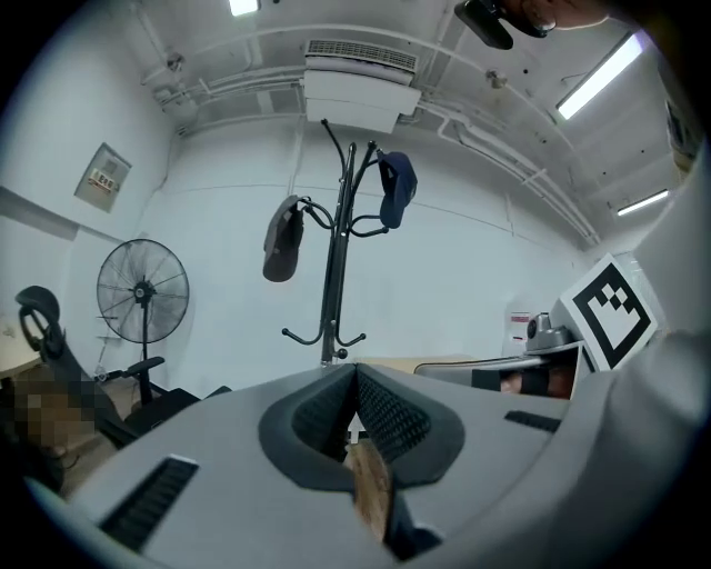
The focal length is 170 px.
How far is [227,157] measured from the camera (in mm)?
1368

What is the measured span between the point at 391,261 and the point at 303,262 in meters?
0.79

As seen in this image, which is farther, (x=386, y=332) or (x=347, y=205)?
(x=386, y=332)

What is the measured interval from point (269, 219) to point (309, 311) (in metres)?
0.91

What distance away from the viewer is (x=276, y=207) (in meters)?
1.40

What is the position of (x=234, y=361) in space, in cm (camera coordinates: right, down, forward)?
(-98.4, 63.5, 111.7)

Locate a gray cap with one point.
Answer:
[282,240]

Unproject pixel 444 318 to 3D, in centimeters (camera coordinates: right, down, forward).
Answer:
(90.3, 35.8, 159.0)

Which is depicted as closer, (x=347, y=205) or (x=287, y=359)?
(x=347, y=205)

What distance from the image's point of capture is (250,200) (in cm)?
136.2

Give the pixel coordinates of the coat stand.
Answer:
[330,261]

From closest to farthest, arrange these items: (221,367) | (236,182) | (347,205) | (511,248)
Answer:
(347,205)
(221,367)
(236,182)
(511,248)

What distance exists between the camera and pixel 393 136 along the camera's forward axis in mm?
1816

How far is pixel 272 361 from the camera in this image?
1.18m

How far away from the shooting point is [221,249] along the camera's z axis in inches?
48.82

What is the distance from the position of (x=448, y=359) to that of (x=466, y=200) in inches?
79.02

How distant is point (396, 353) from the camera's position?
1.42 m

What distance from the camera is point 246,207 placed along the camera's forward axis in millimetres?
1344

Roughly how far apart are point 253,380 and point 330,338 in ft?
3.84
